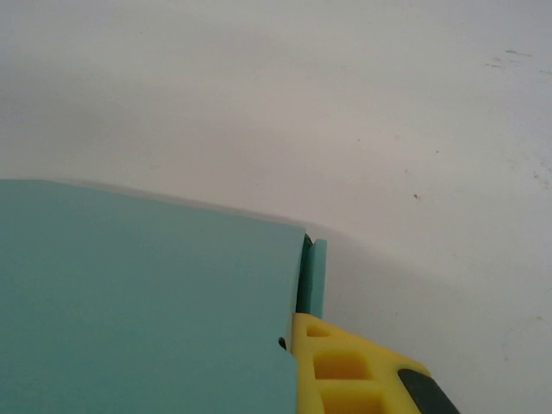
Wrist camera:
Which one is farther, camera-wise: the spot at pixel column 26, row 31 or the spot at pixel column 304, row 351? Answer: The spot at pixel column 26, row 31.
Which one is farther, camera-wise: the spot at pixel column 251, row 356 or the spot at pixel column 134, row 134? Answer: The spot at pixel column 134, row 134.
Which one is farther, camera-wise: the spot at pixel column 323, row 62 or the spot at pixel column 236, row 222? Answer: The spot at pixel column 323, row 62.
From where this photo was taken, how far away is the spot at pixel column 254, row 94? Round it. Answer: 0.26 metres.
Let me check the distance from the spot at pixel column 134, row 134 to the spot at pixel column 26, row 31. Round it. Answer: 0.18 metres.
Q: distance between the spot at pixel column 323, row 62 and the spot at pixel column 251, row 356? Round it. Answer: 0.27 metres.
